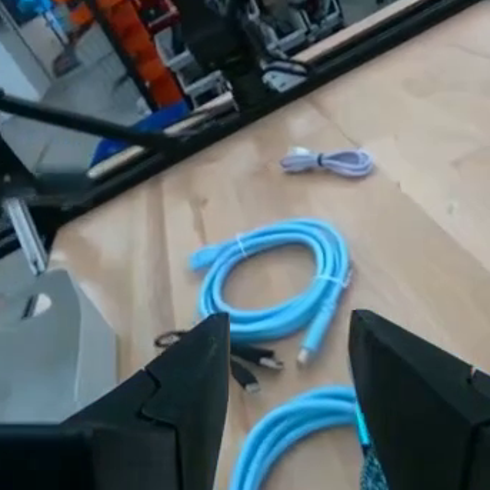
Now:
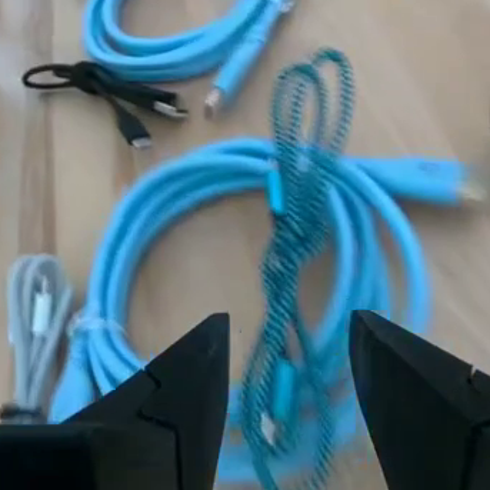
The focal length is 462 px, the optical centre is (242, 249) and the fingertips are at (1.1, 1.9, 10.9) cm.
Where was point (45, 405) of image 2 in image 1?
out of view
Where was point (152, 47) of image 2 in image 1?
[252, 317]
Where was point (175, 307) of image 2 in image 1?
out of view
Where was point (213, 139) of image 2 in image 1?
[305, 384]
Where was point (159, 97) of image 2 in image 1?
[262, 354]
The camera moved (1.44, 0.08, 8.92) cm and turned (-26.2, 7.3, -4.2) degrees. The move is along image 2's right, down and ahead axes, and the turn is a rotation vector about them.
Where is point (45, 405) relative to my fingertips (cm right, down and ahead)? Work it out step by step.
In image 1: out of view, so can't triangulate
Depth by eye ≈ 18.4 cm
Right of the camera = (x - centre x) · depth / focal length = (45 - 242) · 18.4 / 462 = -7.8 cm
Down from the camera = (y - centre y) · depth / focal length = (405 - 249) · 18.4 / 462 = 6.2 cm
From the fingertips = (right, down, depth) - fingertips = (-7.8, 6.2, 18.4) - (1.1, 1.9, 10.9) = (-8.9, 4.3, 7.5) cm
Would closing now pinch that exact spot? no
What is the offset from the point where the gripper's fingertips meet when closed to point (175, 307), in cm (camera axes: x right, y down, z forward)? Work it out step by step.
In image 1: out of view, so can't triangulate
Depth by eye ≈ 19.9 cm
Right of the camera = (x - centre x) · depth / focal length = (175 - 242) · 19.9 / 462 = -2.9 cm
Down from the camera = (y - centre y) · depth / focal length = (307 - 249) · 19.9 / 462 = 2.5 cm
From the fingertips = (right, down, depth) - fingertips = (-2.9, 2.5, 19.9) - (1.1, 1.9, 10.9) = (-4.0, 0.6, 9.0) cm
Would closing now pinch that exact spot? no
